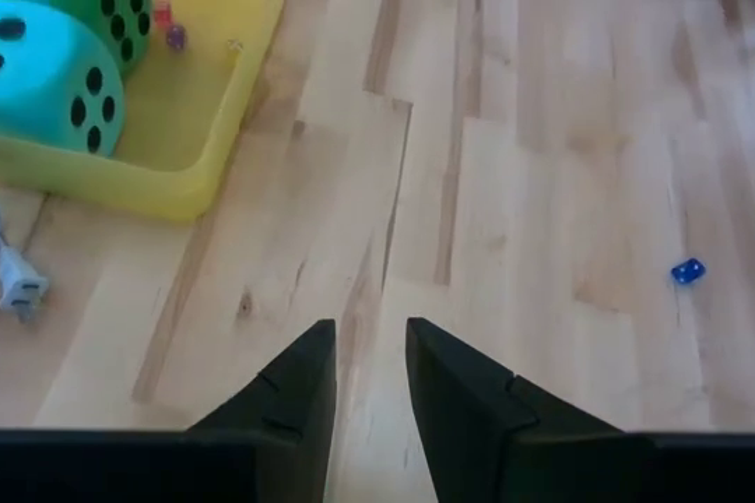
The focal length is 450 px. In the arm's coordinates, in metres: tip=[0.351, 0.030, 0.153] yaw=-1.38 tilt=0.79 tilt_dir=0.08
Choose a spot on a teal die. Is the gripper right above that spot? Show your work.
Teal die: pixel (14, 70)
Where the gripper would land: (320, 409)
Offset right in the image ≈ -0.168 m
Offset up in the image ≈ 0.156 m
Image right, in the arm's axes = (cos(yaw), sin(yaw)) = (cos(-1.38), sin(-1.38)) = (0.190, -0.982)
Image up, in the arm's axes = (-sin(yaw), cos(yaw)) = (0.982, 0.190)
Move = offset right × image right + offset up × image up = -0.168 × (0.190, -0.982) + 0.156 × (0.982, 0.190) = (0.121, 0.195) m
Goal = tip + move = (0.351, 0.030) + (0.121, 0.195) = (0.472, 0.225) m
Distance to move = √(0.121² + 0.195²) = 0.229 m
Lined up (within 0.02 m)? 0.229 ≥ 0.02, so no
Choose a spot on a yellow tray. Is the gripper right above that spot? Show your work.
Yellow tray: pixel (183, 176)
Where the gripper would land: (320, 409)
Offset right in the image ≈ -0.081 m
Offset up in the image ≈ 0.113 m
Image right, in the arm's axes = (cos(yaw), sin(yaw)) = (cos(-1.38), sin(-1.38)) = (0.190, -0.982)
Image up, in the arm's axes = (-sin(yaw), cos(yaw)) = (0.982, 0.190)
Move = offset right × image right + offset up × image up = -0.081 × (0.190, -0.982) + 0.113 × (0.982, 0.190) = (0.096, 0.101) m
Goal = tip + move = (0.351, 0.030) + (0.096, 0.101) = (0.447, 0.131) m
Distance to move = √(0.096² + 0.101²) = 0.139 m
Lined up (within 0.02 m)? 0.139 ≥ 0.02, so no
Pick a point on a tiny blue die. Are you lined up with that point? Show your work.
Tiny blue die: pixel (687, 273)
Where the gripper would land: (320, 409)
Offset right in the image ≈ 0.257 m
Offset up in the image ≈ 0.093 m
Image right, in the arm's axes = (cos(yaw), sin(yaw)) = (cos(-1.38), sin(-1.38)) = (0.190, -0.982)
Image up, in the arm's axes = (-sin(yaw), cos(yaw)) = (0.982, 0.190)
Move = offset right × image right + offset up × image up = 0.257 × (0.190, -0.982) + 0.093 × (0.982, 0.190) = (0.140, -0.235) m
Goal = tip + move = (0.351, 0.030) + (0.140, -0.235) = (0.491, -0.205) m
Distance to move = √(0.140² + (-0.235)²) = 0.274 m
Lined up (within 0.02 m)? 0.274 ≥ 0.02, so no
